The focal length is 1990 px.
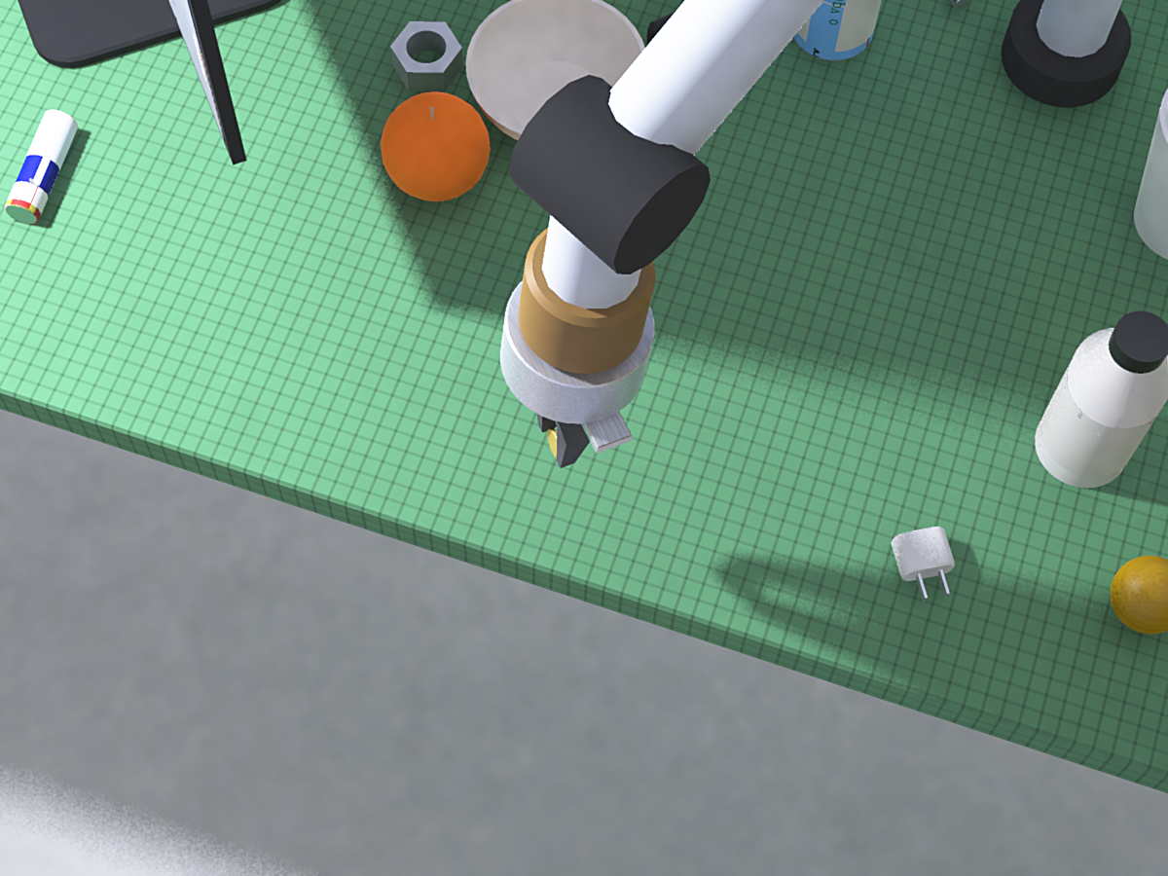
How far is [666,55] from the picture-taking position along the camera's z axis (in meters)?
0.81

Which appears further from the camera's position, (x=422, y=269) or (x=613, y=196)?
(x=422, y=269)

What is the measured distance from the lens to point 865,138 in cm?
123.3

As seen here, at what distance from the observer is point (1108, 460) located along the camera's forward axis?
43.32 inches

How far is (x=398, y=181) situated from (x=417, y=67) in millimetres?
90

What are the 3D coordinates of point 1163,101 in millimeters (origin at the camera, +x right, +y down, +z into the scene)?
(328, -190, 1123)

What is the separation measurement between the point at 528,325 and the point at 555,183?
0.11 metres

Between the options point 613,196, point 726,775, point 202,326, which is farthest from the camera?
point 726,775

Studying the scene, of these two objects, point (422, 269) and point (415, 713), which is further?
point (415, 713)

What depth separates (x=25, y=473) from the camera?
2.03 metres

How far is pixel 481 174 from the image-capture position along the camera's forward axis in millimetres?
1187

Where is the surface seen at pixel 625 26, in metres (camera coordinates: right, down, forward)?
(0.025, -0.252, 1.219)

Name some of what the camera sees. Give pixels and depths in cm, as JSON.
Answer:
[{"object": "nut", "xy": [426, 41], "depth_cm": 124.8}, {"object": "charger", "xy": [924, 557], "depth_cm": 109.5}]

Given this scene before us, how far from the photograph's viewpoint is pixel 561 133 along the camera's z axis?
31.85 inches

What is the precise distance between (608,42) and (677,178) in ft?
1.50

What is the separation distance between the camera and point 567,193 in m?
0.81

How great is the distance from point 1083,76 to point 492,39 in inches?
14.30

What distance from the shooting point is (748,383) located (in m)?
1.16
